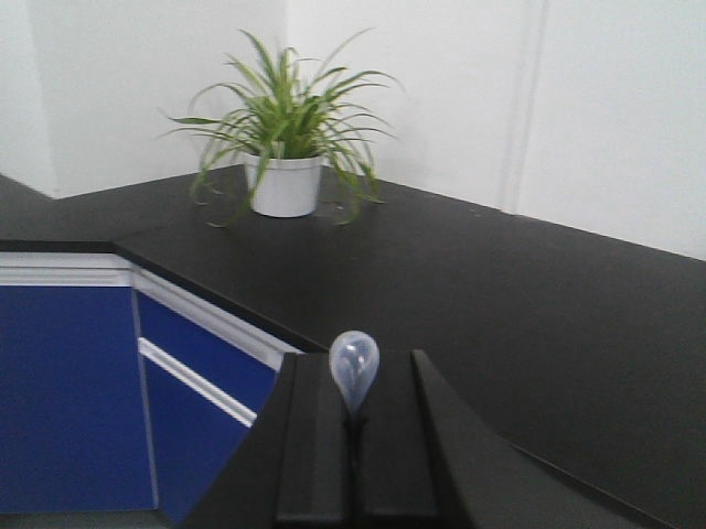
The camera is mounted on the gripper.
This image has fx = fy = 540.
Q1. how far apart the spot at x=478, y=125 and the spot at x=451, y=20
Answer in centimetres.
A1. About 24.0 cm apart.

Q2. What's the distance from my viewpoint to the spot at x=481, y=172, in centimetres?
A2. I'd estimate 127.8 cm.

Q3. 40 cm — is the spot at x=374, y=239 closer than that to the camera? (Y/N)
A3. N

